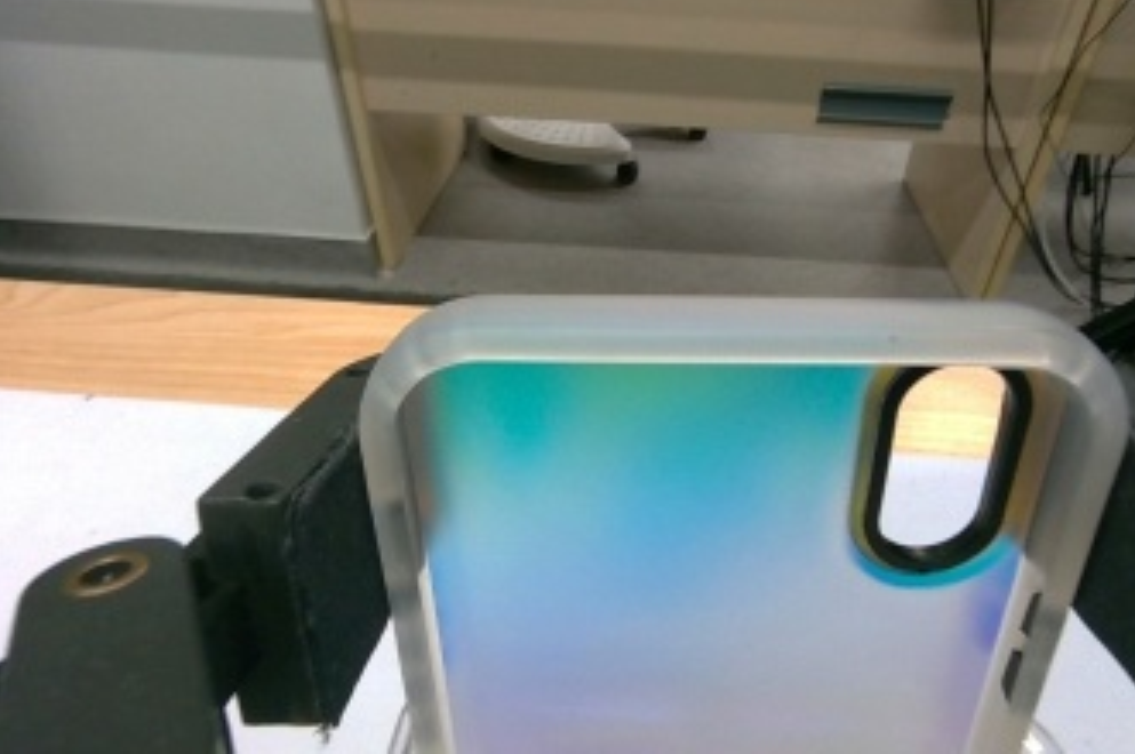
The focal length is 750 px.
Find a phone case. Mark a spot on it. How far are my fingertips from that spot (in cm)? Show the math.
Where the fingertips would meet: at (711, 385), depth ≈ 11.2 cm
Phone case: at (656, 598), depth ≈ 8.6 cm
Forward = object depth - fingertip depth = 8.6 - 11.2 = -2.6 cm
Right of the fingertips ≈ -0.8 cm
Down from the fingertips ≈ 2.3 cm
Straight-line distance = sqrt(forward^2 + right^2 + down^2) = sqrt((-2.6)^2 + (-0.8)^2 + 2.3^2) = 3.6 cm
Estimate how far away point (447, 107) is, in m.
1.30
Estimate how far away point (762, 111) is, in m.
1.26
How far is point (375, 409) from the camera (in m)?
0.07
